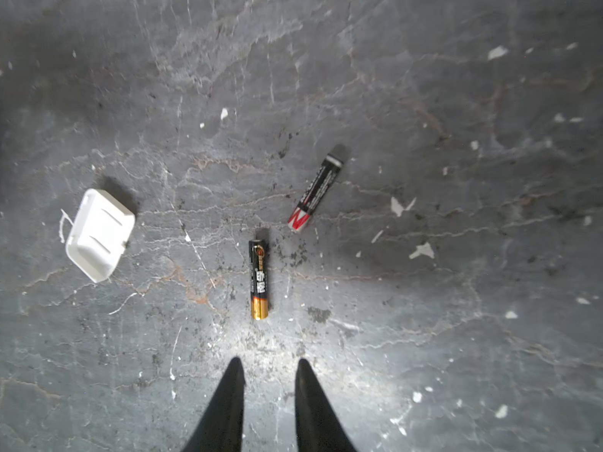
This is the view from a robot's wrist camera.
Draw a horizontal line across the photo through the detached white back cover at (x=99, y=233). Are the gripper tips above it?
No.
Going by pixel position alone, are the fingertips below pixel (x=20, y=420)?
No.
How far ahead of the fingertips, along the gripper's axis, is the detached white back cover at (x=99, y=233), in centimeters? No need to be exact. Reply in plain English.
The fingertips would draw level with the detached white back cover at (x=99, y=233) after a forward move of 10 centimeters.
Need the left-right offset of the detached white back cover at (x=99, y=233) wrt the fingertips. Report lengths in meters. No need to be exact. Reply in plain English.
Relative to the jaws, the side-to-side position of the detached white back cover at (x=99, y=233) is 0.12 meters to the left.
